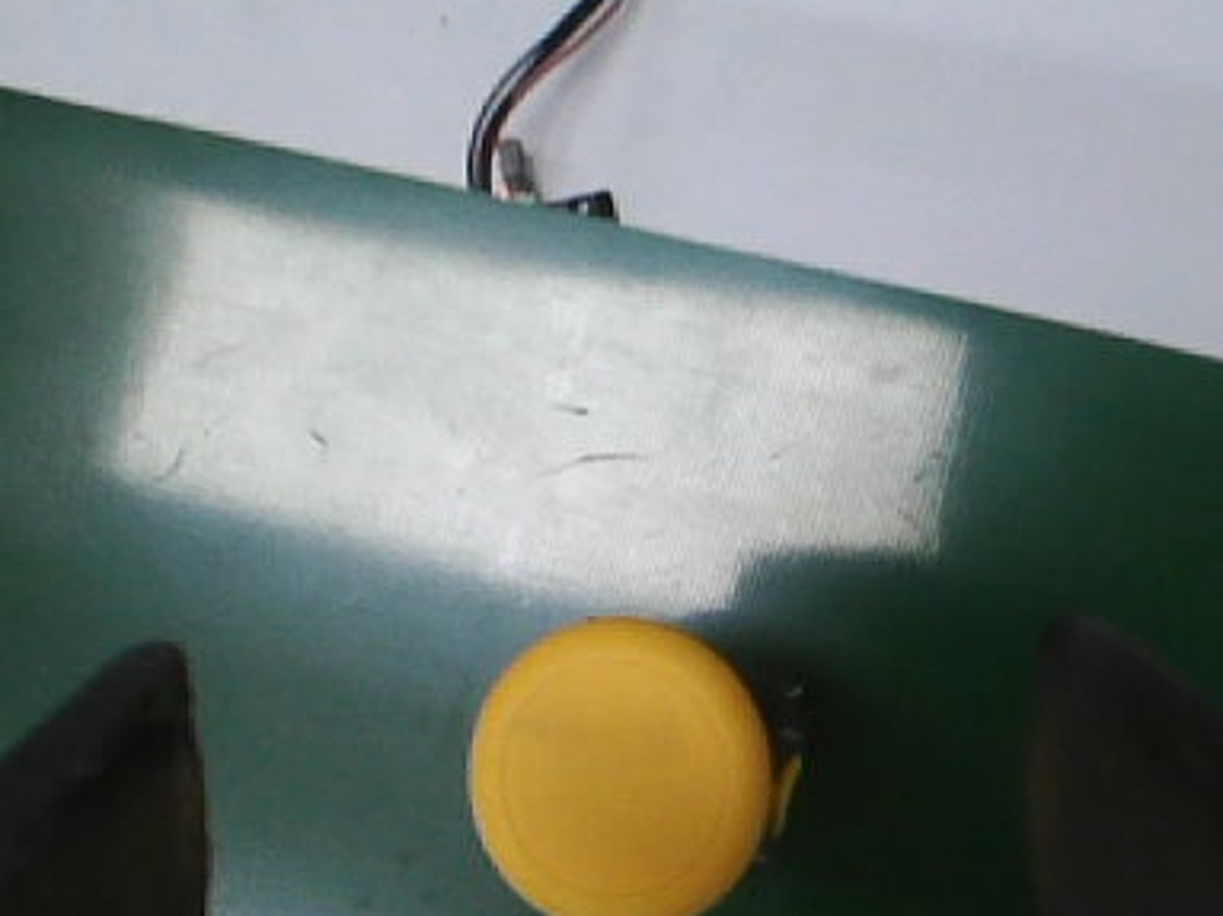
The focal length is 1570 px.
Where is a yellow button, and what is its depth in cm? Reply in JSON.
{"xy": [624, 793], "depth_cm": 17.8}
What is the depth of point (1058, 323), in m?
0.27
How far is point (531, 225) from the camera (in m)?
0.28
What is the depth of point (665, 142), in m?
0.35
